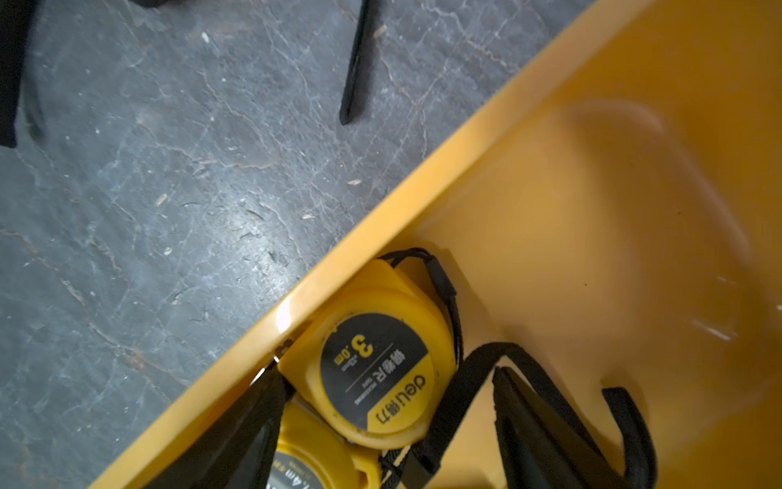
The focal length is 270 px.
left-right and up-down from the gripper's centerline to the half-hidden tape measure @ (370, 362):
0.6 cm to the left, 0.9 cm up
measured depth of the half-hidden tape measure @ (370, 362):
9.5 cm
